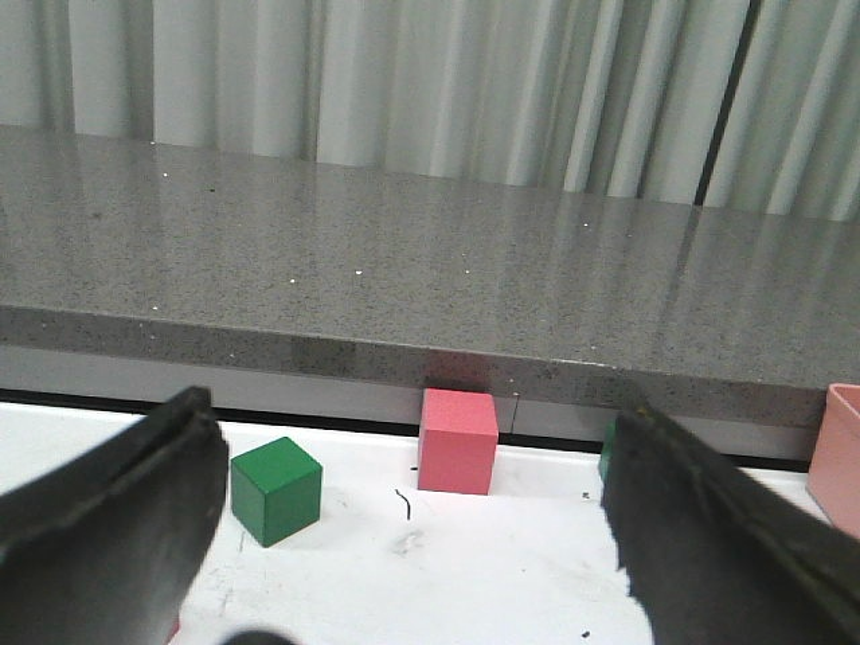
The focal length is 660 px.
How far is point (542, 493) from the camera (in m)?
0.56
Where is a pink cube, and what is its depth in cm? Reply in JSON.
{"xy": [458, 437], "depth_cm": 52.0}
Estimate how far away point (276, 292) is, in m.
0.64
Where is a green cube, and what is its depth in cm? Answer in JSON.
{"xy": [276, 480], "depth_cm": 46.2}
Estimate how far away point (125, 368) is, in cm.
58.4
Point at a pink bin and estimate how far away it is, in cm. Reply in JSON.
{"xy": [835, 469], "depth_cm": 55.8}
